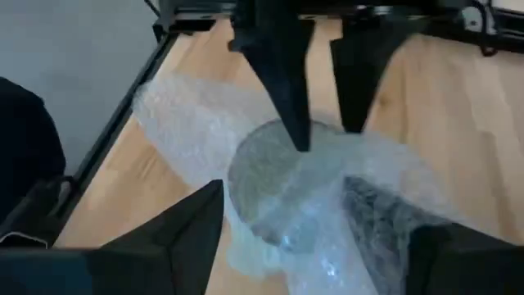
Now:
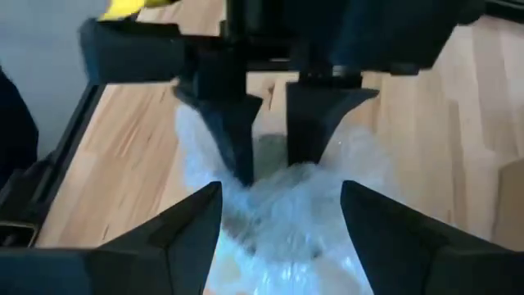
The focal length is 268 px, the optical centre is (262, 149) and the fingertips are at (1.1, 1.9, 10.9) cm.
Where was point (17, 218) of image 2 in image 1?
[31, 231]
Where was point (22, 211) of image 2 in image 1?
[37, 224]
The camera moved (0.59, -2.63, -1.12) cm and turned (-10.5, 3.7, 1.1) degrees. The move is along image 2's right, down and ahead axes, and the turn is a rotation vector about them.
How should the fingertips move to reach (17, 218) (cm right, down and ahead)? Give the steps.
Match in image 1: (31, 231)
Lens distortion: small
Without the rotation = (31, 231) rotated by (10.5, -3.7, -1.1) degrees = (11, 187)
Disparity in y = 187 - 218 = -31 px
Pixels from centre = 187 - 149 = 38 px
Depth = (focal length * move down - pixels from centre * move ahead) / disparity = (268 * (-2.63) - 38 * (-1.12)) / (-31) = (-704.84 - (-42.56)) / (-31) = -662.28 / (-31) = 21.4 cm
Right of the camera ~ -19.8 cm
Down from the camera ~ 5.6 cm
From the fingertips = (right, down, depth) - fingertips = (-19.8, 5.6, 21.4) - (1.1, 1.9, 10.9) = (-20.9, 3.7, 10.5) cm
Between the fingers? no
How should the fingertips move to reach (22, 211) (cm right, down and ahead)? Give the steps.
Match in image 1: (37, 224)
Lens distortion: small
Without the rotation = (37, 224) rotated by (10.5, -3.7, -1.1) degrees = (16, 180)
Disparity in y = 180 - 211 = -31 px
Pixels from centre = 180 - 149 = 31 px
Depth = (focal length * move down - pixels from centre * move ahead) / disparity = (268 * (-2.63) - 31 * (-1.12)) / (-31) = (-704.84 - (-34.72)) / (-31) = -670.12 / (-31) = 21.6 cm
Right of the camera ~ -19.6 cm
Down from the camera ~ 5.0 cm
From the fingertips = (right, down, depth) - fingertips = (-19.6, 5.0, 21.6) - (1.1, 1.9, 10.9) = (-20.7, 3.1, 10.7) cm
Between the fingers? no
